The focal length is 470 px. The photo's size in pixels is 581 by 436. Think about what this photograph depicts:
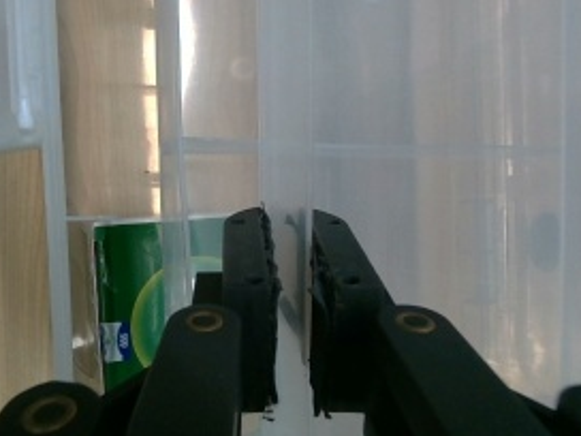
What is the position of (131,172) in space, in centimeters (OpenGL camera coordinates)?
(-8.9, 2.6, -25.1)

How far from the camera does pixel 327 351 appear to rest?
0.082 meters

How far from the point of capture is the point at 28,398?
5.6cm

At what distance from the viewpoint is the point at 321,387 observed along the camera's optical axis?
84 millimetres

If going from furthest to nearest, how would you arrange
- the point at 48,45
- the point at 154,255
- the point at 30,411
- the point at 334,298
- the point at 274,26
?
1. the point at 154,255
2. the point at 48,45
3. the point at 274,26
4. the point at 334,298
5. the point at 30,411

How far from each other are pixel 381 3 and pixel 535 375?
188 millimetres

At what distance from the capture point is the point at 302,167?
111mm

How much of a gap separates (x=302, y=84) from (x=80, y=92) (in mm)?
174

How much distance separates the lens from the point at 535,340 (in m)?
0.237

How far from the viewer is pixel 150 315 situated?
17.6 cm

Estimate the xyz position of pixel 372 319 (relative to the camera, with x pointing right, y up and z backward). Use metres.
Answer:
(0.013, -0.017, -0.079)

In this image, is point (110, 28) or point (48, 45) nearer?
point (48, 45)

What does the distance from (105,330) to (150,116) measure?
13.3 centimetres

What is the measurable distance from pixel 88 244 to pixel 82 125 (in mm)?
97

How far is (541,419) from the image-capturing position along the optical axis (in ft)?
0.222

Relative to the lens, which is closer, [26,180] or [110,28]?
[26,180]

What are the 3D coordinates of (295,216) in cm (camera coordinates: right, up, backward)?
(0.1, 0.0, -10.9)

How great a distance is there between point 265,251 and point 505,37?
18.0cm

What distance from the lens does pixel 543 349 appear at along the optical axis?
240 millimetres

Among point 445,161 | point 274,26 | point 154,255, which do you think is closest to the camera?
point 274,26

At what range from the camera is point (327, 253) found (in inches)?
3.56

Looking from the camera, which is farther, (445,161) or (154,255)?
(445,161)

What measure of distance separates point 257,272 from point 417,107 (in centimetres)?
13.8
